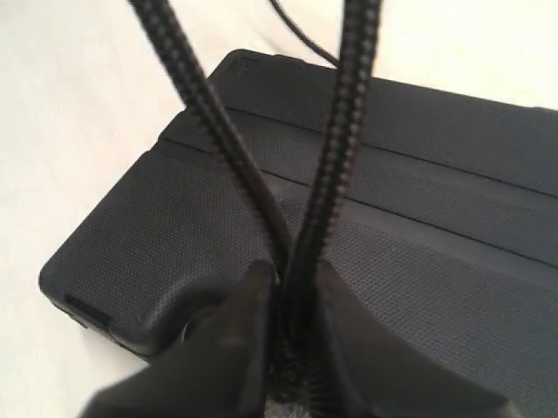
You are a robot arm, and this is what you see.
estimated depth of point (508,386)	16.8 cm
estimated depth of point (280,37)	42.8 cm
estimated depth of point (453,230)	20.8 cm
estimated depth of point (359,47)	7.4 cm
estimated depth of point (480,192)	21.8 cm
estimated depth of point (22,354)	26.7 cm
